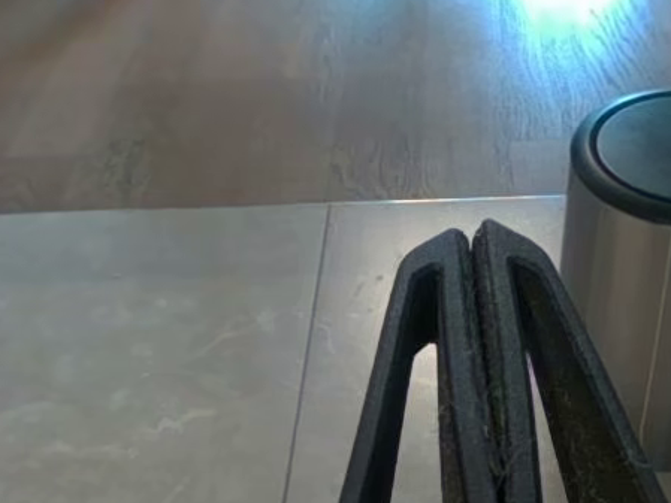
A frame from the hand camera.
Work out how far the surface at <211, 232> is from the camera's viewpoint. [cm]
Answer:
roughly 124 centimetres
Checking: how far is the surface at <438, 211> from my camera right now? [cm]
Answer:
roughly 123 centimetres
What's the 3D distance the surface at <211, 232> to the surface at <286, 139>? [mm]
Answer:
roughly 215 millimetres
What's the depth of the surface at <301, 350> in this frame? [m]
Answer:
roughly 1.07 metres
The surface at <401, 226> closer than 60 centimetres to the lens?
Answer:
no
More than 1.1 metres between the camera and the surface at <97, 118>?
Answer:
yes
